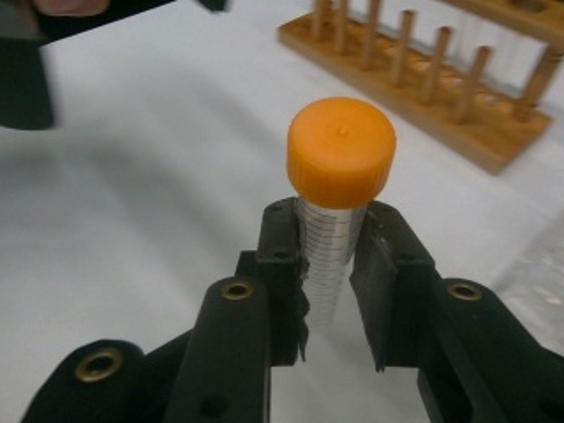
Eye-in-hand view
- How much distance lies between the spot at pixel (x=272, y=184) and the spot at pixel (x=531, y=161), point to point? [mm]
- 186 mm
- Could you estimate how far the spot at pixel (x=272, y=184) is from the camera? [mm]
- 267 mm
- The spot at pixel (x=154, y=293) or the spot at pixel (x=118, y=194), farther from camera?
- the spot at pixel (x=118, y=194)
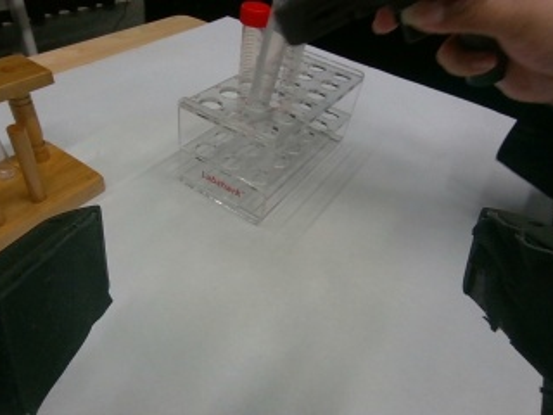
- How much distance lies between the spot at pixel (x=64, y=76) and the spot at pixel (x=177, y=230), point to point? [mm]
- 263 mm
- Could you estimate how far the spot at pixel (x=64, y=76) is from the camera? [mm]
- 397 mm
- The spot at pixel (x=57, y=194) or the spot at pixel (x=415, y=246), farther from camera?
- the spot at pixel (x=415, y=246)
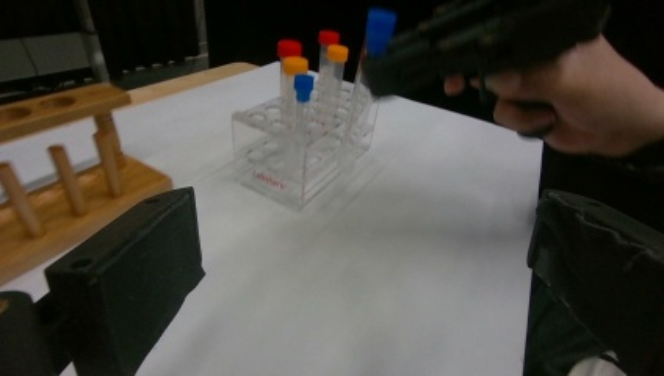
- How much distance lies between the spot at pixel (x=326, y=303) and the spot at pixel (x=469, y=332), point to point? [mm]
- 98 mm
- Could you estimate how far the spot at pixel (x=558, y=285) is from the camera? [mm]
- 80 mm
- The spot at pixel (x=505, y=320) or the spot at pixel (x=75, y=46), farther from camera?
- the spot at pixel (x=75, y=46)
